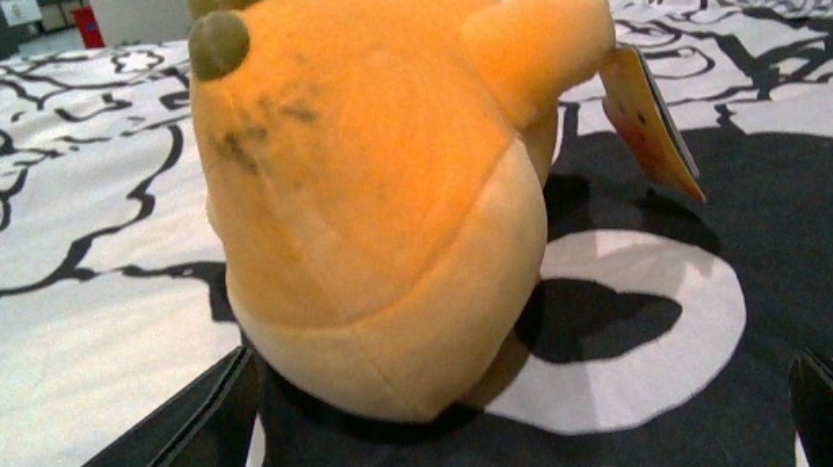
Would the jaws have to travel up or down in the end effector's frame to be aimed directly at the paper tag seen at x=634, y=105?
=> down
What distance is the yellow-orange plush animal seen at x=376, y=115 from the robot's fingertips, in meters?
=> 0.083 meters
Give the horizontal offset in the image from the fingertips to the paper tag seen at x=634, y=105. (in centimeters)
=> 6.1 centimeters to the right
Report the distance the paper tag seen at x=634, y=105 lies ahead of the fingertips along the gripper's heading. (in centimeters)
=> 18.2 centimeters
